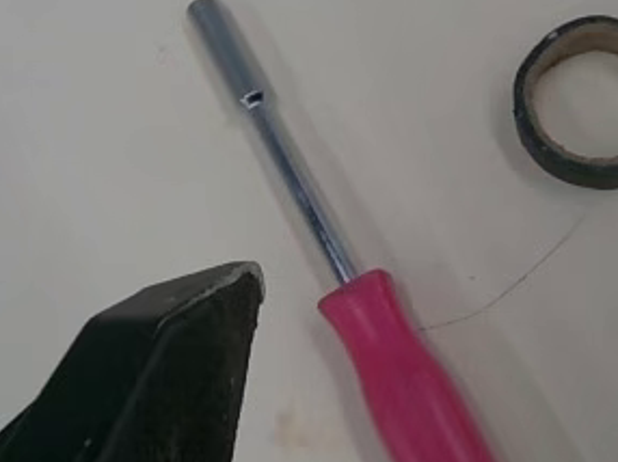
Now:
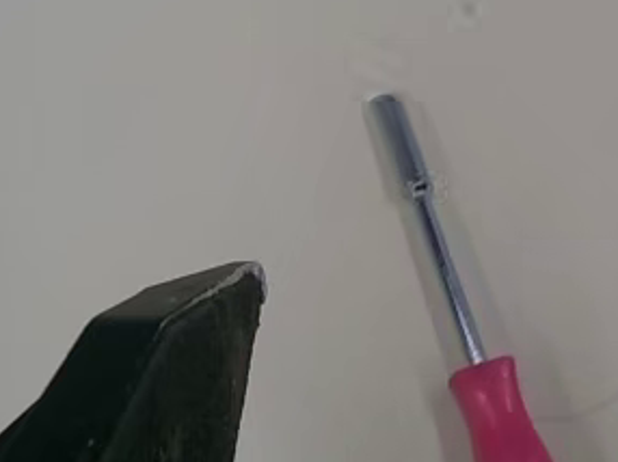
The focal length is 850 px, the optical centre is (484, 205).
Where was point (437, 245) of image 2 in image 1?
[288, 156]
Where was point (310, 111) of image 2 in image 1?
[122, 34]
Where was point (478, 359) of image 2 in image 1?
[348, 277]
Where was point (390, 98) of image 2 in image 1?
[208, 1]
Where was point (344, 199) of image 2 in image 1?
[178, 127]
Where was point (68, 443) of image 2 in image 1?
on the gripper
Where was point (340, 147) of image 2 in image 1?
[163, 69]
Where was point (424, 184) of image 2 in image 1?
[260, 93]
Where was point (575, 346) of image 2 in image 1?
[466, 235]
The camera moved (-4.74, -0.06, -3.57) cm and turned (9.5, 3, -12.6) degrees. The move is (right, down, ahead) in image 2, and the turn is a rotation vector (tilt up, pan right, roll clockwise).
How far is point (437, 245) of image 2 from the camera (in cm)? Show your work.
Same point in image 1: (288, 156)
Lens distortion: small
With the camera's turn undone = (288, 156) rotated by (-9.5, -3, 12.6) degrees = (241, 249)
Parallax in x = 241 − 437 = -196 px
Pixels from centre = 241 − 484 = -243 px
Depth = (focal length × move right − pixels from centre × move ahead) / parallax = (850 × (-4.74) − (-243) × (-3.57)) / (-196) = (-4029 − 867.51) / (-196) = -4896.51 / (-196) = 25.0 cm
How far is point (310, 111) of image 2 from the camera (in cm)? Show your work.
Same point in image 1: (122, 34)
Lens distortion: small
With the camera's turn undone = (122, 34) rotated by (-9.5, -3, 12.6) degrees = (110, 95)
Parallax in x = 110 − 310 = -200 px
Pixels from centre = 110 − 484 = -374 px
Depth = (focal length × move right − pixels from centre × move ahead) / parallax = (850 × (-4.74) − (-374) × (-3.57)) / (-200) = (-4029 − 1335.18) / (-200) = -5364.18 / (-200) = 26.8 cm
